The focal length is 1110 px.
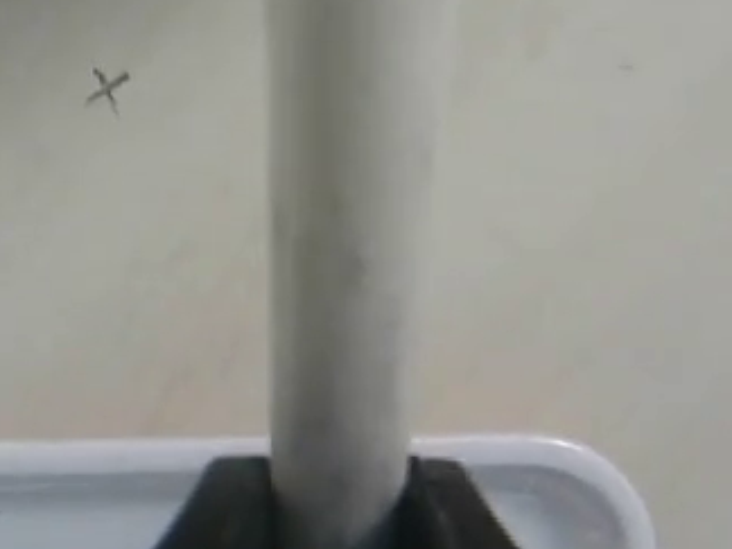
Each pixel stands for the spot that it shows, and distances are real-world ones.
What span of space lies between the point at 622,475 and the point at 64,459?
11.7 cm

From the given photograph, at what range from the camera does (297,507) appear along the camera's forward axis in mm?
108

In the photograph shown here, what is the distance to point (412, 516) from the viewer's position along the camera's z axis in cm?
10.4

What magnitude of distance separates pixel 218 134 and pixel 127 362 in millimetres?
51

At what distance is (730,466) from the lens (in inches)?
10.07

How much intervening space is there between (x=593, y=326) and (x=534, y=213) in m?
0.029

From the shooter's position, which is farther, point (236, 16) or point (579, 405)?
point (579, 405)

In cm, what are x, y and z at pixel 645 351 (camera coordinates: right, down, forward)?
(6.1, 1.7, 24.5)

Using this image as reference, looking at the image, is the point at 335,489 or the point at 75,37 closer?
the point at 335,489

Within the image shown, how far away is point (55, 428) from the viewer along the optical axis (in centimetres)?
23.0

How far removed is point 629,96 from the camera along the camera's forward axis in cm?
22.8

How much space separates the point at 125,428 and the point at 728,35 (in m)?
0.148

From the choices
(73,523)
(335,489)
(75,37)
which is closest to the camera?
(335,489)

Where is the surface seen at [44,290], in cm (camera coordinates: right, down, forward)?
(-6.5, 0.3, 22.2)

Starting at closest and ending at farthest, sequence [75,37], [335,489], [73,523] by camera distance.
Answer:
1. [335,489]
2. [75,37]
3. [73,523]

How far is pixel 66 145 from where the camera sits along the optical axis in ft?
0.704

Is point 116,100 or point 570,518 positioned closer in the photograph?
point 116,100

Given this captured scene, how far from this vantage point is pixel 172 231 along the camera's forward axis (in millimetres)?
222

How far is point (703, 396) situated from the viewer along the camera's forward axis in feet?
0.820

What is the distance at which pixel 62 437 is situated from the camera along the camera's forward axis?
0.231 metres

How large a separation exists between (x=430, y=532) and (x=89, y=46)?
0.465 ft

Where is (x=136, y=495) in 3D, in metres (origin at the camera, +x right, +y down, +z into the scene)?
(-0.049, 0.047, 0.236)

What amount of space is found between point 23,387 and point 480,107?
10.9 cm
